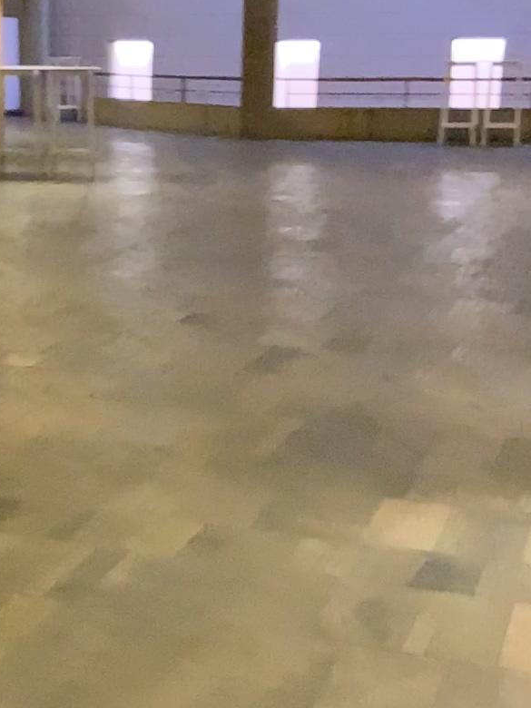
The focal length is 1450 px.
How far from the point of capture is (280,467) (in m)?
4.86

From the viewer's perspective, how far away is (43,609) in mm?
3717

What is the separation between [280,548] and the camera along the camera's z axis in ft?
13.7

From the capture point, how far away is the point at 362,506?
4519 mm

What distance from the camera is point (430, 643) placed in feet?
11.8
